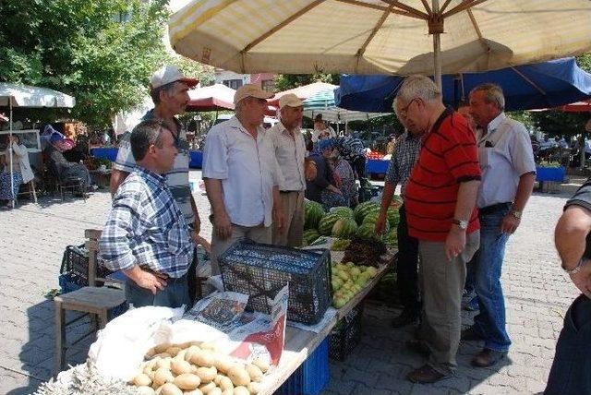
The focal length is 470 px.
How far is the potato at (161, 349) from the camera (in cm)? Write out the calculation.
Endpoints: (154, 348), (171, 344)
Actual size: about 8.5 cm
Apparent size = sqrt((171 - 154)^2 + (348 - 344)^2) = 17 px
Depth = focal length * actual size / apparent size = 470 * 8.5 / 17 = 235.0 cm
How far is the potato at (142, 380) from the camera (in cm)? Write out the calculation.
Endpoints: (131, 381), (151, 381)
Actual size: about 9.0 cm
Apparent size = 151 - 131 = 20 px
Depth = focal length * actual size / apparent size = 470 * 9.0 / 20 = 211.5 cm
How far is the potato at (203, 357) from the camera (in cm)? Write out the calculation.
Endpoints: (190, 359), (214, 359)
Actual size: about 10.7 cm
Apparent size = 214 - 190 = 24 px
Depth = focal length * actual size / apparent size = 470 * 10.7 / 24 = 209.5 cm
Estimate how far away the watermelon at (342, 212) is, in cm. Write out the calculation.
Endpoints: (329, 210), (353, 213)
Actual size: about 31.1 cm
Apparent size = sqrt((353 - 329)^2 + (213 - 210)^2) = 24 px
Depth = focal length * actual size / apparent size = 470 * 31.1 / 24 = 609.0 cm
